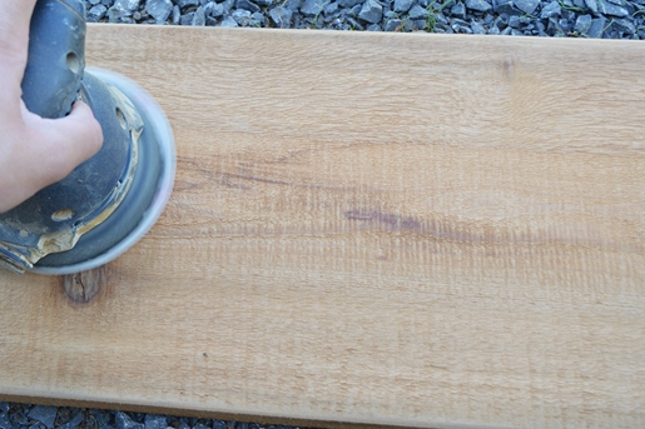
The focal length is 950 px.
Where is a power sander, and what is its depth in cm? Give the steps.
Position in the image: (99, 180)
Edges: (72, 273), (82, 3)
Size in the image = √((82 - 72)² + (273 - 3)²) = 270 px
True size ≈ 16.0 cm
Depth = focal length × true size / size in the image = 950 × 16.0 / 270 = 56.3 cm
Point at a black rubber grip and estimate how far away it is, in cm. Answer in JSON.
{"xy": [54, 53], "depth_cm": 47.6}
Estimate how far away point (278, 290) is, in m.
0.605
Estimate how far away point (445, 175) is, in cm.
62.4
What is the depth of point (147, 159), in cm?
61.3
